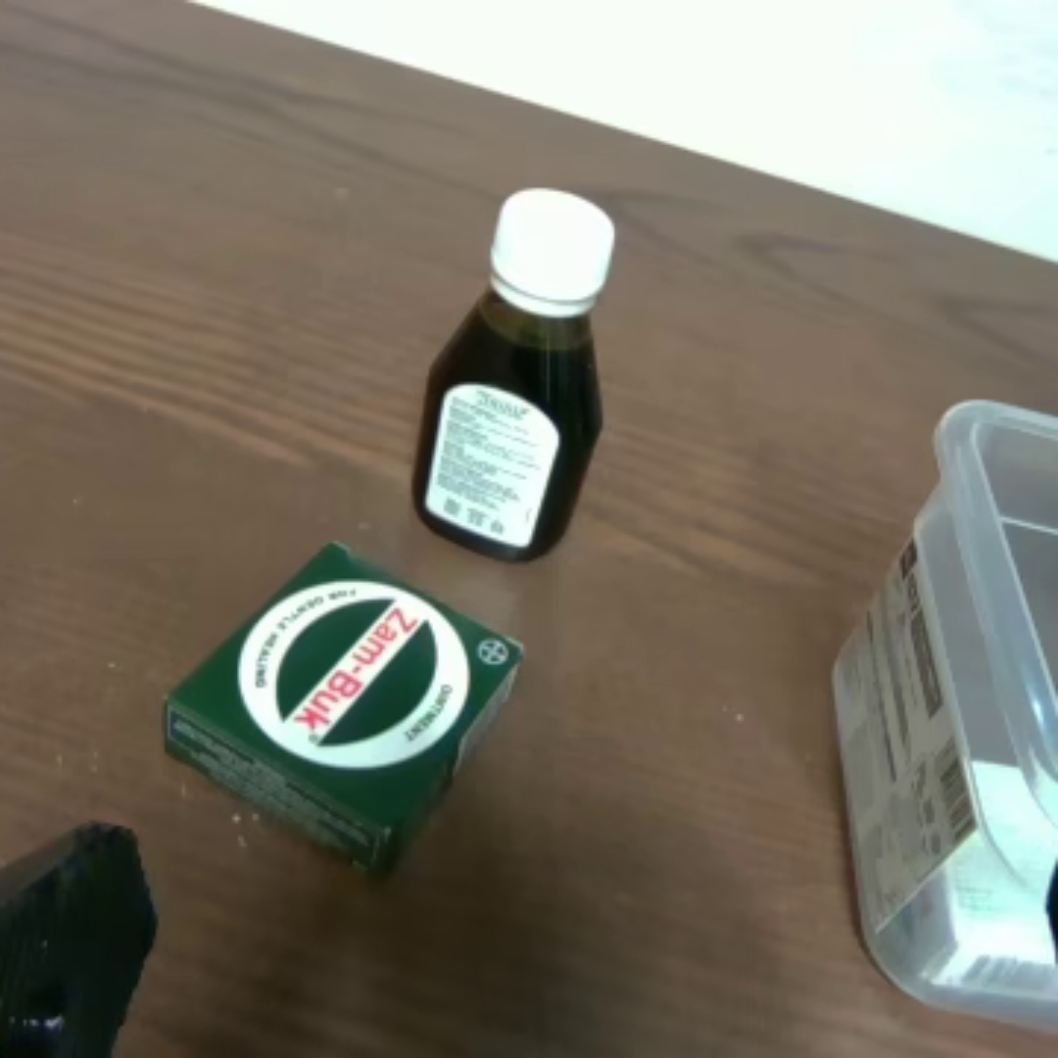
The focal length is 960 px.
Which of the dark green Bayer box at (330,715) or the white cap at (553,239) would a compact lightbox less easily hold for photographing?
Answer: The dark green Bayer box.
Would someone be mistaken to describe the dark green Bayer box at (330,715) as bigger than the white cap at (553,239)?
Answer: No.
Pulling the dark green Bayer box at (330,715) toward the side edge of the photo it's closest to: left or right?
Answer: Left.
